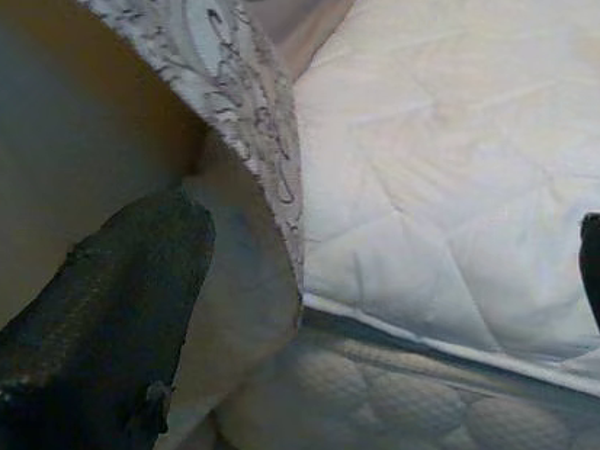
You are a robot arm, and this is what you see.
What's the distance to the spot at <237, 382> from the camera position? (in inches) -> 18 in
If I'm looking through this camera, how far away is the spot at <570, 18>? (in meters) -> 0.59 m
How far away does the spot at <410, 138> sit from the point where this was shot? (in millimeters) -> 461 mm
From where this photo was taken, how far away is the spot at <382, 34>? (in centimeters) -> 60 cm
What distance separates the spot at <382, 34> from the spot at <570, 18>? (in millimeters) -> 197 mm
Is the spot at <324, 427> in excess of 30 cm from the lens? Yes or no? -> yes
